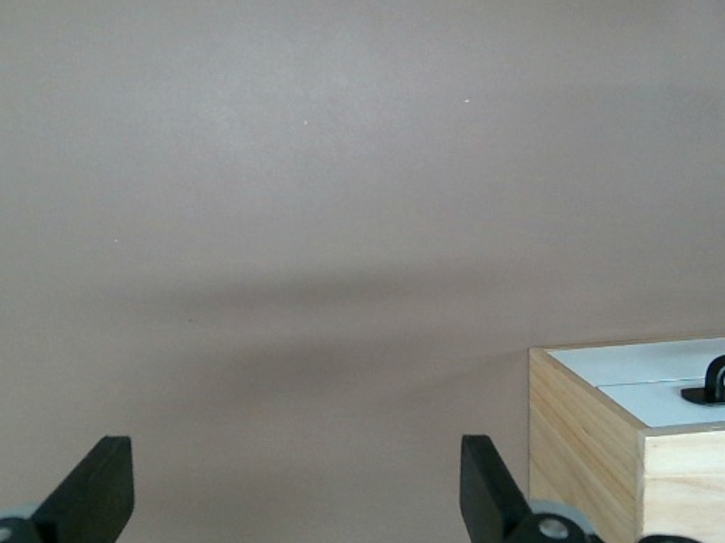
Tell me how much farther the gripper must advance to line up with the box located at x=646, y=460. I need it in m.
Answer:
0.218 m
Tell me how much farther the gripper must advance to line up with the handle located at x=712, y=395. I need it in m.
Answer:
0.263 m
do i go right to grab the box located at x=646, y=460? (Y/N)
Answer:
Y
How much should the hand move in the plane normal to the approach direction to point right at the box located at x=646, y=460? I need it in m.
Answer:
0.232 m to the right, 0.115 m down
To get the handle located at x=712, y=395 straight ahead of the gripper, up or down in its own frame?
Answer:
down
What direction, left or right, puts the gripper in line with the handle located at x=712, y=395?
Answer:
right
